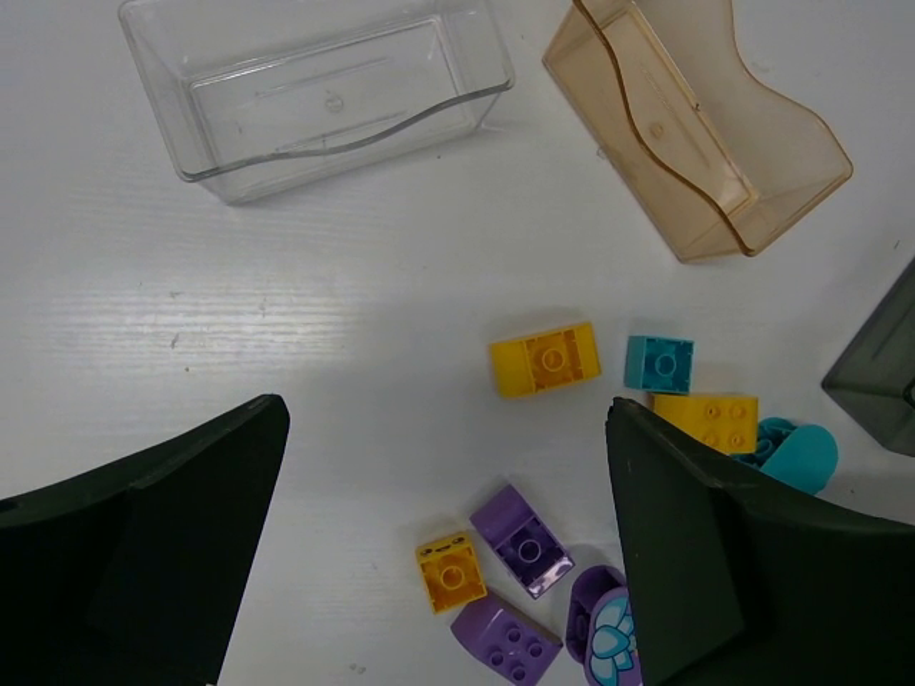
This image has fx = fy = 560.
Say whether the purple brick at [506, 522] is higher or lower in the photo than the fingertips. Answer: In the photo, the purple brick at [506, 522] appears lower than the fingertips.
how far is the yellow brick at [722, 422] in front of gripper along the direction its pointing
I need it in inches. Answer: Around 3.4 in to go.
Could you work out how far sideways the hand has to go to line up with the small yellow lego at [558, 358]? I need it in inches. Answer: I'd say 2.4 in to the right.
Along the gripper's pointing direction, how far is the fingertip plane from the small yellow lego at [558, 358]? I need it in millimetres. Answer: Close to 116 mm.
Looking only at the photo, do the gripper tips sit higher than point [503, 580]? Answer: Yep.
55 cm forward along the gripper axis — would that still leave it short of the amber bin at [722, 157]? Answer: nope
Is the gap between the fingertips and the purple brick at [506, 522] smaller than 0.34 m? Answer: yep
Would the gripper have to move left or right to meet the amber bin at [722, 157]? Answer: right
